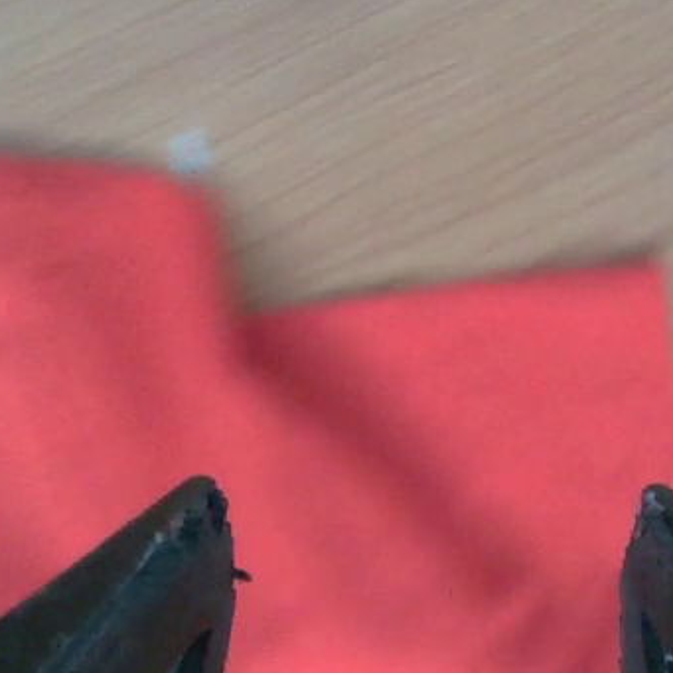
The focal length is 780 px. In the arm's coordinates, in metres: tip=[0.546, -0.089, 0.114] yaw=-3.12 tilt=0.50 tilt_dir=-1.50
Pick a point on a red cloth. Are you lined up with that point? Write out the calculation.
Red cloth: at (22, 352)
Going straight down, the gripper lands at: (444, 385)
Gap right in the image ≈ -0.109 m
Gap up in the image ≈ 0.007 m
Image right, in the arm's axes = (cos(yaw), sin(yaw)) = (cos(-3.12), sin(-3.12)) = (-1.000, -0.022)
Image up, in the arm's axes = (-sin(yaw), cos(yaw)) = (0.022, -1.000)
Move = gap right × image right + gap up × image up = -0.109 × (-1.000, -0.022) + 0.007 × (0.022, -1.000) = (0.109, -0.005) m
Target = tip + move = (0.546, -0.089) + (0.109, -0.005) = (0.655, -0.094) m
Distance to move = √(0.109² + (-0.005)²) = 0.109 m
Lined up (within 0.02 m)? 0.109 ≥ 0.02, so no
